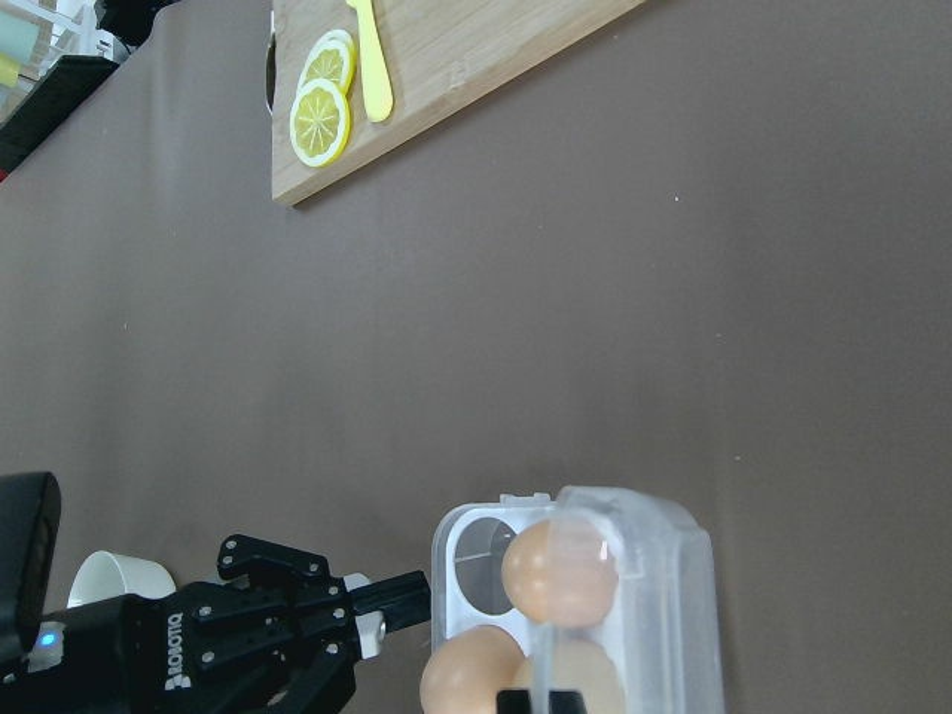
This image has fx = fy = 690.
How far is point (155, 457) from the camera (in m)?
0.60
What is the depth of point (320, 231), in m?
0.49
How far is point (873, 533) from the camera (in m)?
0.24
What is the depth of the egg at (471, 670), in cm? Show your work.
True size ≈ 3.7 cm
Edge pixels: (424, 670), (516, 670)
Size in pixels = 516 - 424 = 92 px
Depth = focal length × true size / size in pixels = 690 × 3.7 / 92 = 27.8 cm
